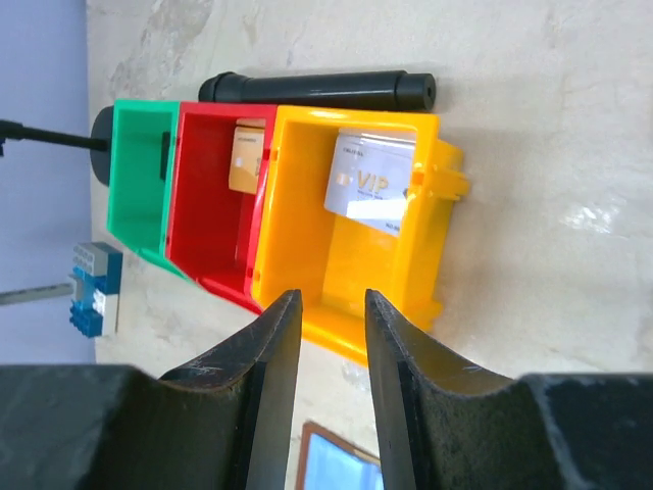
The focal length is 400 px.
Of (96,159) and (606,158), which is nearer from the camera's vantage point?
(606,158)

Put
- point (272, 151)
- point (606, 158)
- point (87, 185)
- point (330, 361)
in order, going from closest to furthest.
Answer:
point (606, 158)
point (272, 151)
point (330, 361)
point (87, 185)

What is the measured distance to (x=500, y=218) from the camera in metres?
0.269

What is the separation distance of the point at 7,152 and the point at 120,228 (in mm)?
305

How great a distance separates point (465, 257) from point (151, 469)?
0.886 feet

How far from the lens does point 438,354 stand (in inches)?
3.38

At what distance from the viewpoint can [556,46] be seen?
246 mm

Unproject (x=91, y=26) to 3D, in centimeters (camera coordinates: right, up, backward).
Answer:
(-37.4, 34.6, -60.9)

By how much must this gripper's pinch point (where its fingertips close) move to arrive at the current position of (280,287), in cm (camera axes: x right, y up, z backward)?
(-4.1, -1.0, -16.1)

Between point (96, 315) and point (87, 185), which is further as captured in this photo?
point (87, 185)

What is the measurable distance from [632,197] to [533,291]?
0.077m

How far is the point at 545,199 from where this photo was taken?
0.253 m

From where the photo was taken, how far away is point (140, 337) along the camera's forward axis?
564 mm

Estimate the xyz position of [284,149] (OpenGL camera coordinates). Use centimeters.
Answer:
(-3.5, 7.0, -27.8)

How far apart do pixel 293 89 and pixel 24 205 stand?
52.1cm

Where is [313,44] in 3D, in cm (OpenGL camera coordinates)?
(-1.9, 18.5, -35.7)

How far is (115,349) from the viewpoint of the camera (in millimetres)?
612

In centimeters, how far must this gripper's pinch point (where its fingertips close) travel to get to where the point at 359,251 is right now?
18.5

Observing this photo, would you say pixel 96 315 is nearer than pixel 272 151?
No

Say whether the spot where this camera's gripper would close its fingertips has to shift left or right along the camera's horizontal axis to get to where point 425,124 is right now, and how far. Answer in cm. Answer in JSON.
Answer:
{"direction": "right", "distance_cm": 5.1}

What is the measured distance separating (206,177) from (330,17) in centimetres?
17.8

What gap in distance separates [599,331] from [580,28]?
7.20 inches

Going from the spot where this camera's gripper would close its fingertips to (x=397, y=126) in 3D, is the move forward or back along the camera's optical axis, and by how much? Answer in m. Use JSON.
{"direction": "forward", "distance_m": 0.077}

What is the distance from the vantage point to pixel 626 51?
0.226 meters

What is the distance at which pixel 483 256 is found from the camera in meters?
0.277

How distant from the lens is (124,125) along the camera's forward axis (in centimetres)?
41.7

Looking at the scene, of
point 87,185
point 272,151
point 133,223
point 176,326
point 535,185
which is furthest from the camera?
point 87,185
